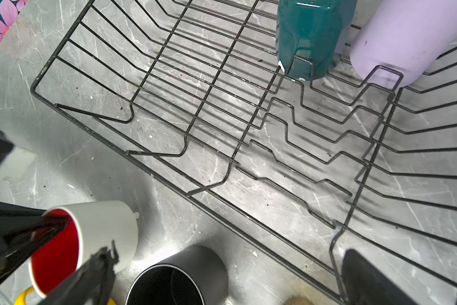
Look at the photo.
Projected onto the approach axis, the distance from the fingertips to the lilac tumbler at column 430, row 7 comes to 5.9 inches.
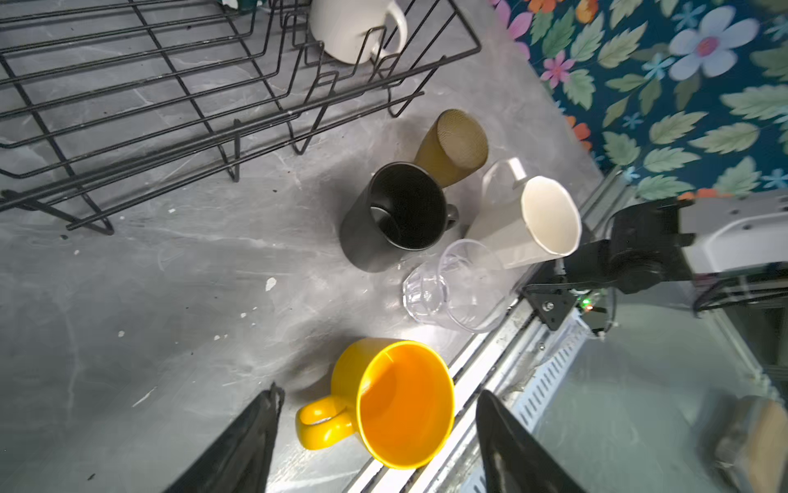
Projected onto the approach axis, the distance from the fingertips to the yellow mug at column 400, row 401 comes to 4.7 inches.
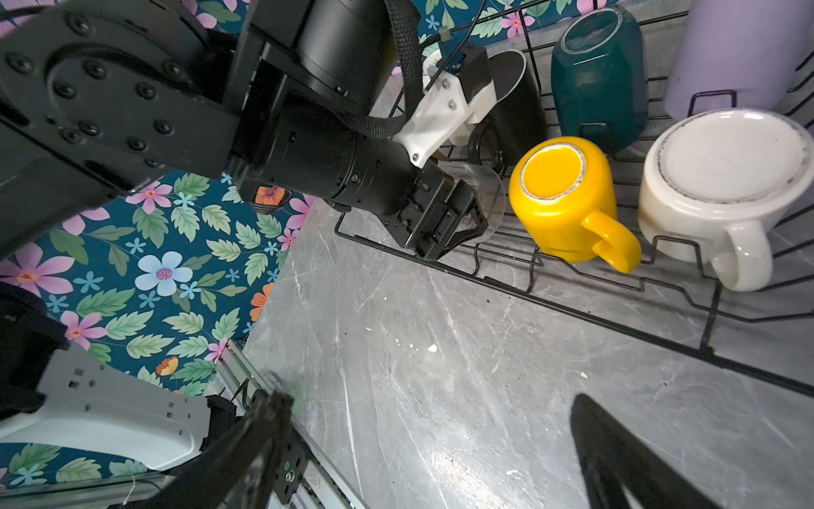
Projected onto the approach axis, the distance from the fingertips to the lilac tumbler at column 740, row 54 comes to 7.5 inches.
